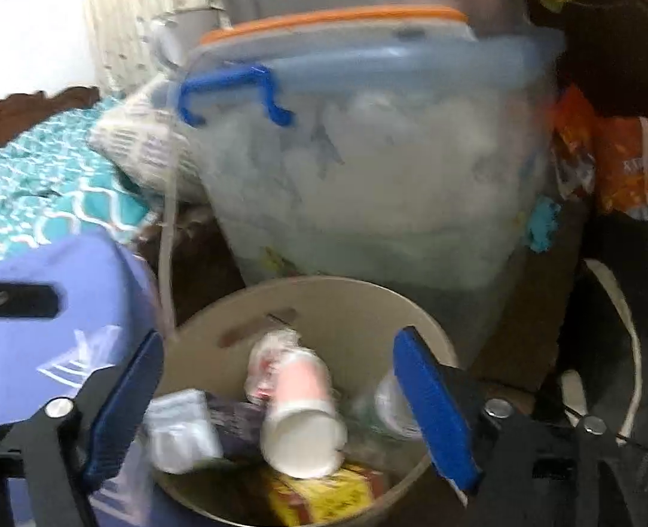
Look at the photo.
What is the depth value of point x=77, y=56?
Answer: 1718 millimeters.
Of point x=159, y=170 and point x=20, y=286, which sits deeper in the scene?
Answer: Point x=159, y=170.
Camera distance of point x=333, y=493?
Answer: Roughly 185 millimeters.
Say how far point x=20, y=286 is from point x=77, y=56.
Answer: roughly 2535 millimeters
depth from camera for point x=502, y=199
Answer: The camera is 278 millimeters from point x=502, y=199.
Camera-to-point x=100, y=96 range?
Answer: Somewhere near 1926 millimeters.
